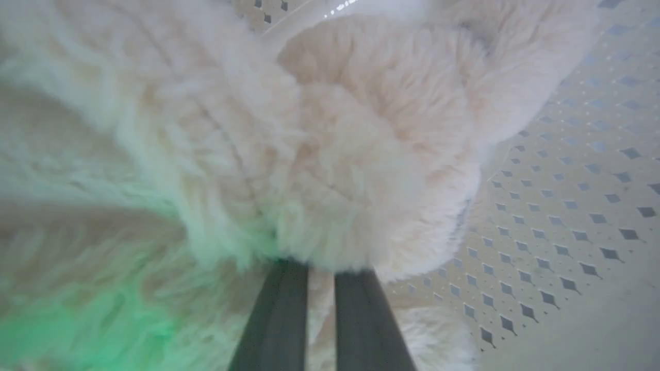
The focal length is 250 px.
What's the camera depth reading for the basket at pixel [567, 216]? Answer in a sentence.
Answer: The basket at pixel [567, 216] sits 14.2 centimetres from the camera.
What's the camera depth reading for point [490, 220]? Answer in a sentence.
Answer: Point [490, 220] sits 17.8 centimetres from the camera.
What's the camera depth reading for point [523, 161]? Answer in a sentence.
Answer: Point [523, 161] sits 17.6 centimetres from the camera.
What's the camera depth reading for point [510, 236]? Answer in a sentence.
Answer: Point [510, 236] sits 16.2 centimetres from the camera.
What's the camera depth reading for point [585, 173]? Answer in a sentence.
Answer: Point [585, 173] sits 13.9 centimetres from the camera.
What's the camera depth reading for point [504, 256]? Answer in a sentence.
Answer: Point [504, 256] sits 15.7 centimetres from the camera.
Can you measure the basket at pixel [567, 216] to point [506, 206]? Answer in a sentence.
Answer: The distance separating the basket at pixel [567, 216] and point [506, 206] is roughly 3.6 centimetres.
